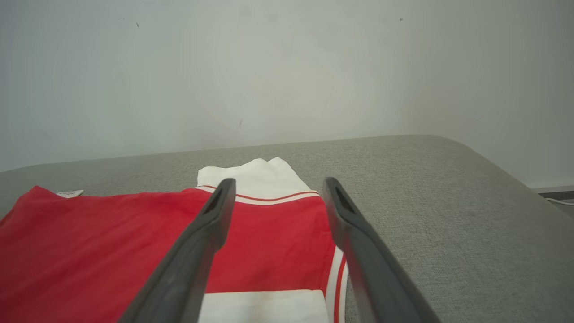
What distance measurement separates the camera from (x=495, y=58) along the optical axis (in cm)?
41.6

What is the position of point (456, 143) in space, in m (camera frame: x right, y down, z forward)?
(0.301, -0.031, 0.381)

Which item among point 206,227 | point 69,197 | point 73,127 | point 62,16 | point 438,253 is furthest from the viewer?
point 73,127

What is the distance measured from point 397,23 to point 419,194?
340mm

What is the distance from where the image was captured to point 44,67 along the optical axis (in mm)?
500

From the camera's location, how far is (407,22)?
40.7 cm

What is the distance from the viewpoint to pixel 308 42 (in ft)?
1.440

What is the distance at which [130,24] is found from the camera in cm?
43.7

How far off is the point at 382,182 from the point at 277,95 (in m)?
0.314

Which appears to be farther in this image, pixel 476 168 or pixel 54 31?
pixel 54 31

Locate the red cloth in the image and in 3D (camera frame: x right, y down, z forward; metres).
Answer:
(269, 242), at (-0.016, 0.078, 0.210)

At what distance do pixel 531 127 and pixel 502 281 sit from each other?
1.691 feet

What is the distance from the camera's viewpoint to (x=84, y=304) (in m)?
0.167

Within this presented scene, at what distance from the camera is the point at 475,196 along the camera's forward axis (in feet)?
0.809

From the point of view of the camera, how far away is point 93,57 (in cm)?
47.7

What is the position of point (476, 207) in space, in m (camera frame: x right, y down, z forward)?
(0.206, 0.051, 0.231)

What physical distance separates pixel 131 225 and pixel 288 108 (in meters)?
0.378

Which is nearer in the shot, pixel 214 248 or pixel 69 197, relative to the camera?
pixel 214 248
